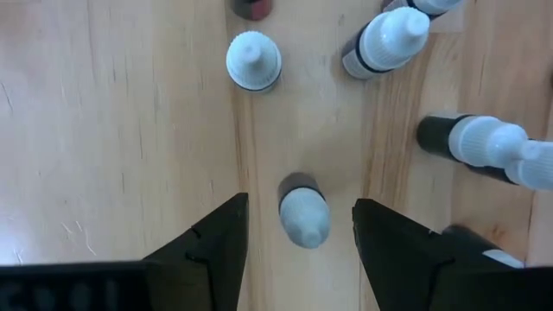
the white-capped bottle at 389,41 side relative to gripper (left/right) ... right
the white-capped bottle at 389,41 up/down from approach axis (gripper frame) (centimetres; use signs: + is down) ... -5.9
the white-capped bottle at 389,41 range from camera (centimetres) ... 8.0
